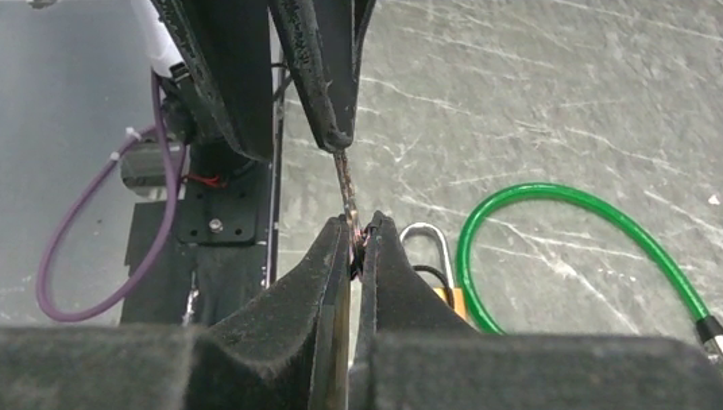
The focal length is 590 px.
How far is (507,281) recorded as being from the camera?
52.8cm

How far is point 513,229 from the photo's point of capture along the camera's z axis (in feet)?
1.821

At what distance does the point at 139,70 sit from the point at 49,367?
0.683m

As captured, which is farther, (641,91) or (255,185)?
(641,91)

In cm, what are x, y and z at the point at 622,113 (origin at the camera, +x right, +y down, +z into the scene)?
(29.1, -10.1, 63.3)

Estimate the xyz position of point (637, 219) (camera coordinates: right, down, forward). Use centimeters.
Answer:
(26.9, 1.4, 56.2)

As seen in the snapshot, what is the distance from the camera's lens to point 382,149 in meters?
0.607

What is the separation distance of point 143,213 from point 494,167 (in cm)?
34.5

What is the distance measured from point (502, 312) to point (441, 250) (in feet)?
0.252

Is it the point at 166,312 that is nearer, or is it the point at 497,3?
the point at 166,312

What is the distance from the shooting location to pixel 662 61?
679 mm

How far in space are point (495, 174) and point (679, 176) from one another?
0.192 metres

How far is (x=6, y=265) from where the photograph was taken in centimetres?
53.1

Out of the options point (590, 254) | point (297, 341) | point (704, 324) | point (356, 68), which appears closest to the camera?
point (297, 341)

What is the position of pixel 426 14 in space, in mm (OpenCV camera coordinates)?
(83, -241, 720)

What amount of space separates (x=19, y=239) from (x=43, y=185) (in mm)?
59

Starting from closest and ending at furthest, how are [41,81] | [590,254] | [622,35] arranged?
[590,254], [41,81], [622,35]

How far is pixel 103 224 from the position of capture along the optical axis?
0.554 metres

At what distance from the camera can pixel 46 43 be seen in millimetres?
679

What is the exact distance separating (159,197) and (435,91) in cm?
31.2

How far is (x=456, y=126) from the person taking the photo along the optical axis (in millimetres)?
624

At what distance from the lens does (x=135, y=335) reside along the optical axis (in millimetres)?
35
